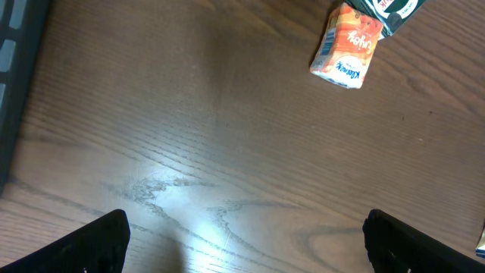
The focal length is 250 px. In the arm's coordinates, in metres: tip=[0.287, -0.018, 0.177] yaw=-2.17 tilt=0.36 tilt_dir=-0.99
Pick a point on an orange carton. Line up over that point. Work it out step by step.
Orange carton: pixel (341, 64)
Going straight down, the gripper lands at: (219, 147)
Gap right in the image ≈ 0.123 m
Gap up in the image ≈ 0.091 m
Image right, in the arm's axes = (cos(yaw), sin(yaw)) = (cos(-2.17), sin(-2.17)) = (-0.564, -0.826)
Image up, in the arm's axes = (-sin(yaw), cos(yaw)) = (0.826, -0.564)
Move = gap right × image right + gap up × image up = 0.123 × (-0.564, -0.826) + 0.091 × (0.826, -0.564) = (0.006, -0.153) m
Target = tip + move = (0.287, -0.018) + (0.006, -0.153) = (0.293, -0.171) m
Length of the move = √(0.006² + (-0.153)²) = 0.153 m
Lined up before moving (within 0.02 m)? 0.153 ≥ 0.02, so no
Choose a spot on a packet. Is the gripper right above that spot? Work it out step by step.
Packet: pixel (392, 11)
Going straight down, the gripper lands at: (219, 147)
Gap right in the image ≈ 0.179 m
Gap up in the image ≈ 0.147 m
Image right, in the arm's axes = (cos(yaw), sin(yaw)) = (cos(-2.17), sin(-2.17)) = (-0.564, -0.826)
Image up, in the arm's axes = (-sin(yaw), cos(yaw)) = (0.826, -0.564)
Move = gap right × image right + gap up × image up = 0.179 × (-0.564, -0.826) + 0.147 × (0.826, -0.564) = (0.020, -0.231) m
Target = tip + move = (0.287, -0.018) + (0.020, -0.231) = (0.307, -0.249) m
Length of the move = √(0.020² + (-0.231)²) = 0.232 m
Lined up (within 0.02 m)? 0.232 ≥ 0.02, so no
